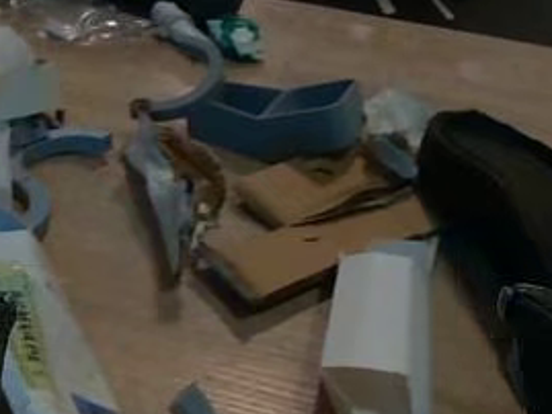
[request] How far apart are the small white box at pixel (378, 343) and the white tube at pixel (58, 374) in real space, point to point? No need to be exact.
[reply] 11 cm
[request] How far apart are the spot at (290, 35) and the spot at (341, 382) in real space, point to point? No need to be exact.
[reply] 39 cm
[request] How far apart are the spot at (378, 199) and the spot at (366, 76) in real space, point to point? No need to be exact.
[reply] 18 cm
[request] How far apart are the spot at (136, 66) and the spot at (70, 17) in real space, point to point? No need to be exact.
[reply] 8 cm
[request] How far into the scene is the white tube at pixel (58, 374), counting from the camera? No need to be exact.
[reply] 27 cm
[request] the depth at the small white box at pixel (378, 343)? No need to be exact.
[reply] 30 cm
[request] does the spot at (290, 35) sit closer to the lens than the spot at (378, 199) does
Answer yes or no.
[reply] no
